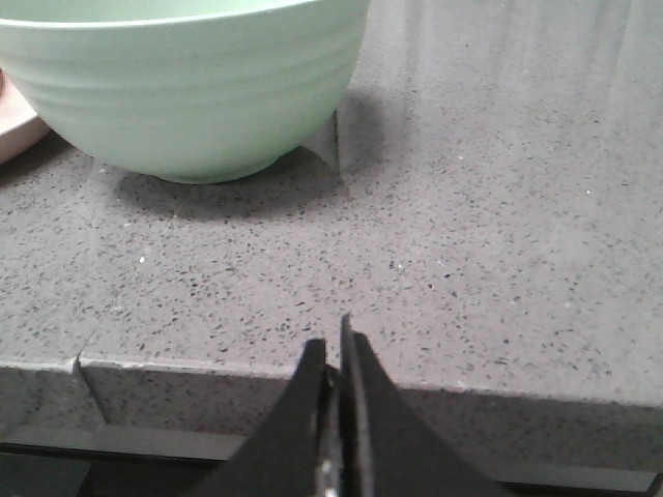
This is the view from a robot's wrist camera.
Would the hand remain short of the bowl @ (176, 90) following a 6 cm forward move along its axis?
Yep.
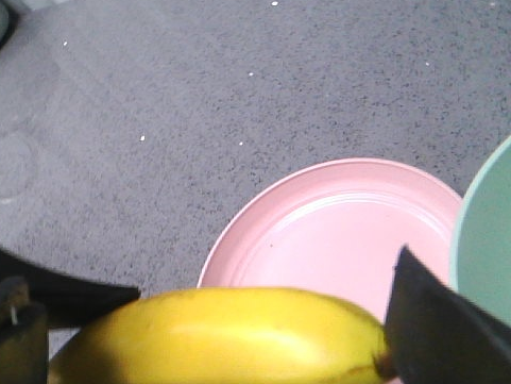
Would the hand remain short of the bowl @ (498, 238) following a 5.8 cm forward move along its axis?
Yep.
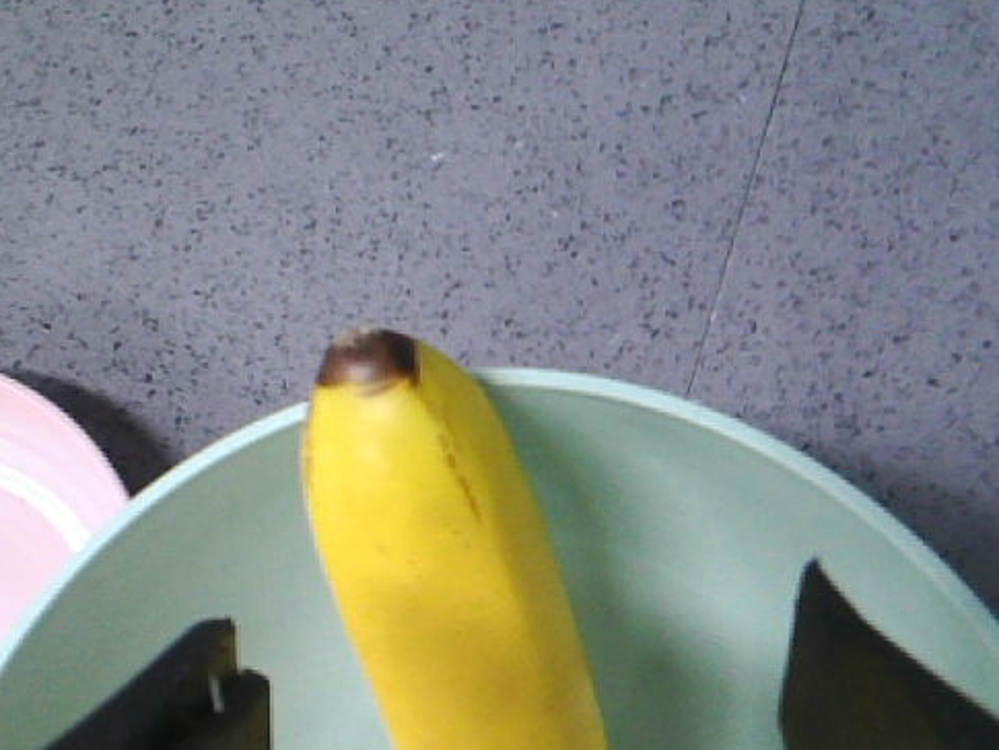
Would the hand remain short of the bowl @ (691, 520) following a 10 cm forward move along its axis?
Nope.
